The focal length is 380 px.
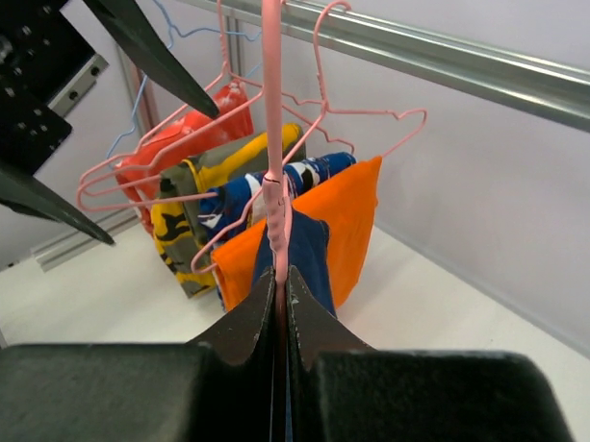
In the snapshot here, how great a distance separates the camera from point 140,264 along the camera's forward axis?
30.01 inches

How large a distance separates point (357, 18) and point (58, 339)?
671mm

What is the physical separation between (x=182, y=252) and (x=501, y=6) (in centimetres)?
58.1

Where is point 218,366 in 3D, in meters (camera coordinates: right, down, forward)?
(-0.008, 0.015, 0.039)

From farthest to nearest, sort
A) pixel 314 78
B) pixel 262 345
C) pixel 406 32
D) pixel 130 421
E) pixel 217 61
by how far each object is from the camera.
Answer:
pixel 217 61 > pixel 314 78 > pixel 406 32 > pixel 262 345 > pixel 130 421

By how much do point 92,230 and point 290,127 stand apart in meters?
0.445

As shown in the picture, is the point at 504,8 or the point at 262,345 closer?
the point at 262,345

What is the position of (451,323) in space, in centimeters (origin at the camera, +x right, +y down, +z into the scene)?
(28.8, 18.8, 69.2)

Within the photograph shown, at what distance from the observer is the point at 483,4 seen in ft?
1.774

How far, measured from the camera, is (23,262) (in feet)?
2.481

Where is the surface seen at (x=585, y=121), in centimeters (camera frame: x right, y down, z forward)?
(18.7, -6.4, 24.3)

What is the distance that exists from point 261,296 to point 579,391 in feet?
2.393

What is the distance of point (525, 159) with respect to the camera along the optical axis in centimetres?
59.8

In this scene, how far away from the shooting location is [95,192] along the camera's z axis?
852 mm

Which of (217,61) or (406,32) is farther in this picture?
(217,61)

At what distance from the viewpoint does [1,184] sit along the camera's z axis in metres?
0.167

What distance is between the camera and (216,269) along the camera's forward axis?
431mm

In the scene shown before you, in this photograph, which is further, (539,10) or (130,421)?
(539,10)

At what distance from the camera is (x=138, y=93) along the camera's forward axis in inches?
27.63

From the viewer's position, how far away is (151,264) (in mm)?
763

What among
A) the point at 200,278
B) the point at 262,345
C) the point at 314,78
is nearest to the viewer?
the point at 262,345

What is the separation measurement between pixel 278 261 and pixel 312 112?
0.801 meters

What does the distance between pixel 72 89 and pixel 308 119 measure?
72.0 cm
